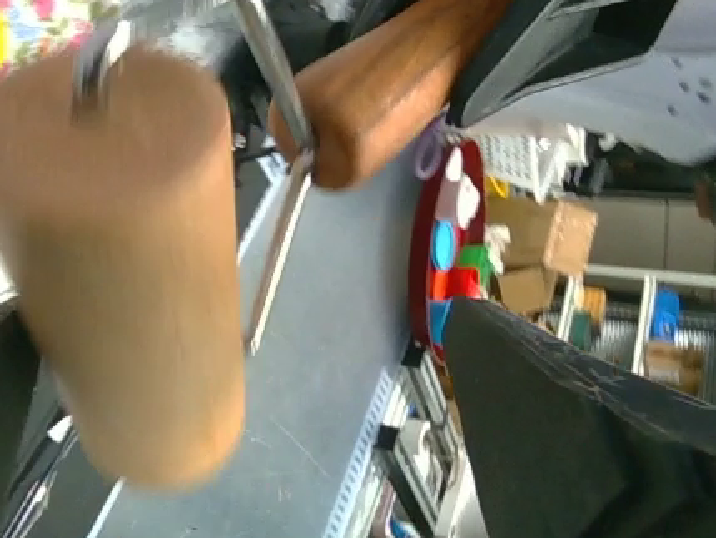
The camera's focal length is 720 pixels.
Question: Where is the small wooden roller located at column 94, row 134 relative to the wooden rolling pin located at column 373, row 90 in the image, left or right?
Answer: left

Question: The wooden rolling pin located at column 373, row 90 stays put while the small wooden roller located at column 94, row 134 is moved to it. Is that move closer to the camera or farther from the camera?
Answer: farther

